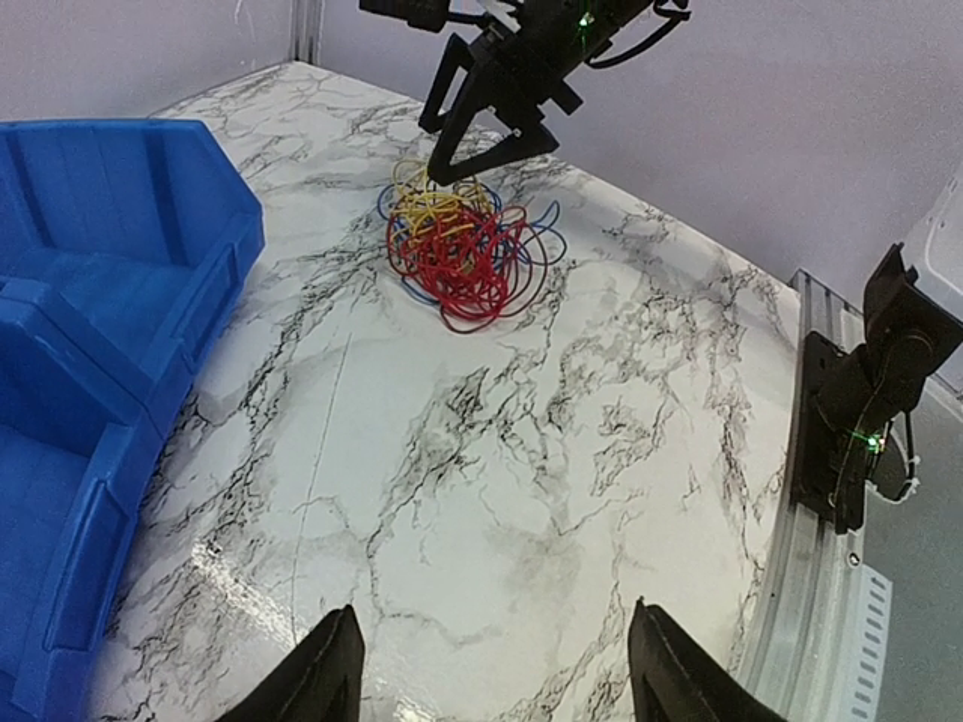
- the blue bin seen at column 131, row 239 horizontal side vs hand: left
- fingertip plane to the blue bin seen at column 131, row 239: 23.5 centimeters
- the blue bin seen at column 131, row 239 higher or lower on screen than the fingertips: higher
